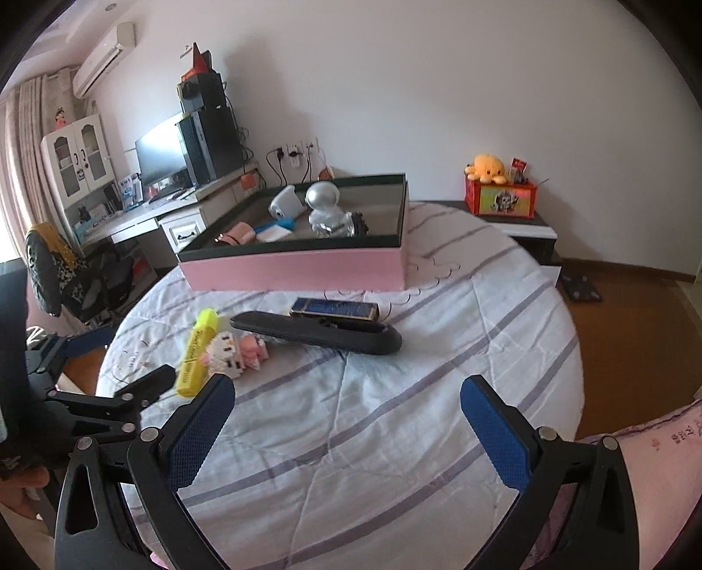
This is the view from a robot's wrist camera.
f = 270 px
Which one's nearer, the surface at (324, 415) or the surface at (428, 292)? the surface at (324, 415)
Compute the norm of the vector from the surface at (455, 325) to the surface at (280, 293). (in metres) 0.178 m
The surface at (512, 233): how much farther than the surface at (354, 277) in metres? 0.648 m
